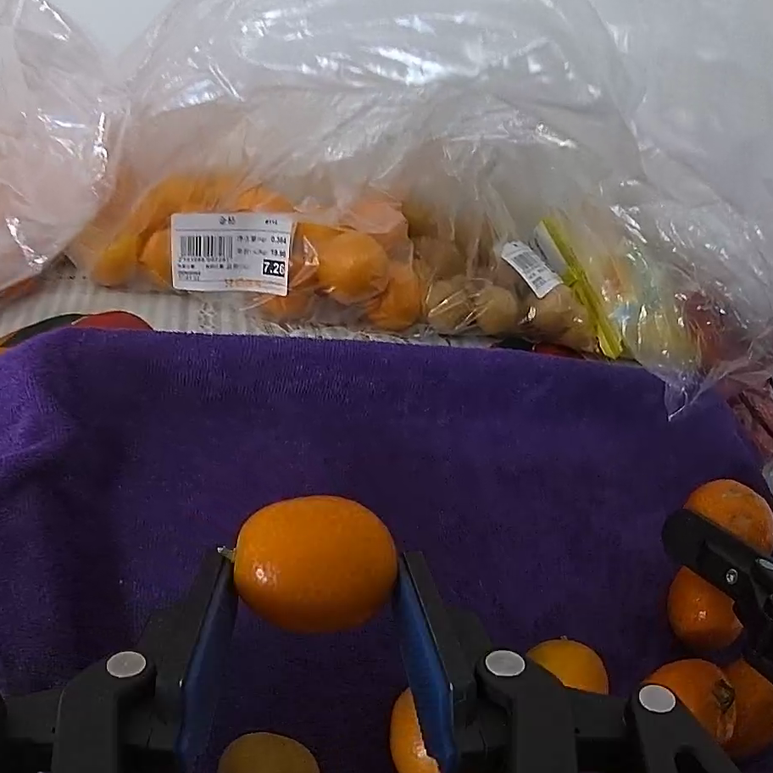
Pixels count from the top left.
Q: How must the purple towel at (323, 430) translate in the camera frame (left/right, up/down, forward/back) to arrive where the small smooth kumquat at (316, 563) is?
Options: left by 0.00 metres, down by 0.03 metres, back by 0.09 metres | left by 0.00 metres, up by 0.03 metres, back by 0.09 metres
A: left by 0.00 metres, down by 0.03 metres, back by 0.09 metres
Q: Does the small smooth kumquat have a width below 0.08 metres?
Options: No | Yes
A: Yes
